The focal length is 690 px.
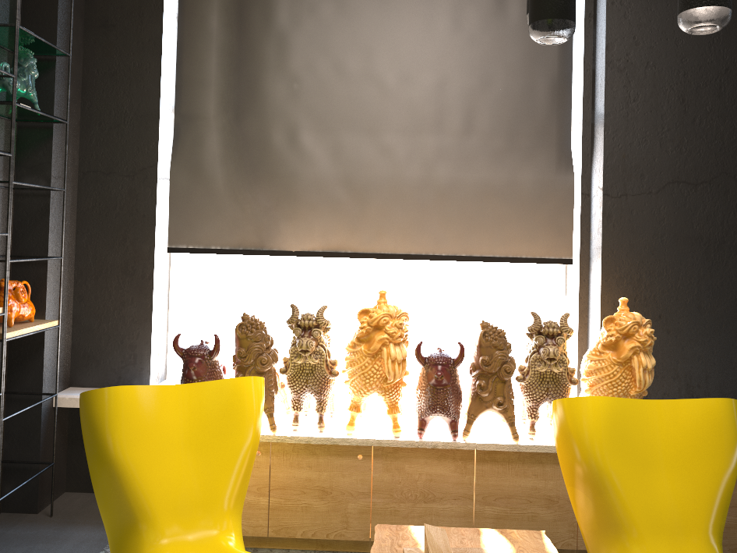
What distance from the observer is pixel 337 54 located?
3.64 metres

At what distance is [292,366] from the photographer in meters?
3.14

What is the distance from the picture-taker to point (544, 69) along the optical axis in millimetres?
3624

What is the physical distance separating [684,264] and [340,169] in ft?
5.96

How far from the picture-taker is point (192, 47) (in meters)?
3.67

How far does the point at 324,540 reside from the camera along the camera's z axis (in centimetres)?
320

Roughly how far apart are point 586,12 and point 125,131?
101 inches

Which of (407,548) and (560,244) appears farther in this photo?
(560,244)

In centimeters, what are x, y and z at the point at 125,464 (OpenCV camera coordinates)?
(-80, 61, 232)

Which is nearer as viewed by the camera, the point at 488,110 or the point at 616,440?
the point at 616,440

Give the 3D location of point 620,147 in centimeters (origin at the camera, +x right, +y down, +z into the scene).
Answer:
(127, -64, 342)

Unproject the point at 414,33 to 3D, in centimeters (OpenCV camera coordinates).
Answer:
(25, -131, 363)

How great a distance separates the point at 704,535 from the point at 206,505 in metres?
1.66

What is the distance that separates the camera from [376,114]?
12.0ft

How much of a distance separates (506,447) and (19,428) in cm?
238

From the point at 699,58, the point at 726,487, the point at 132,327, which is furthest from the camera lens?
the point at 132,327

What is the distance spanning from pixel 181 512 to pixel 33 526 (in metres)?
1.44

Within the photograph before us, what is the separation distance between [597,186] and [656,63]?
67 cm

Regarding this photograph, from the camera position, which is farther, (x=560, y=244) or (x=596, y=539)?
(x=560, y=244)

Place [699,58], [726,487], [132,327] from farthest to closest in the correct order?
[132,327] → [699,58] → [726,487]

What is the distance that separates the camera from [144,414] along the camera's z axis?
2.39m

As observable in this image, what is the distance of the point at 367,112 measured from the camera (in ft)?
12.0

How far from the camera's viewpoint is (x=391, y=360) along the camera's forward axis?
9.86ft
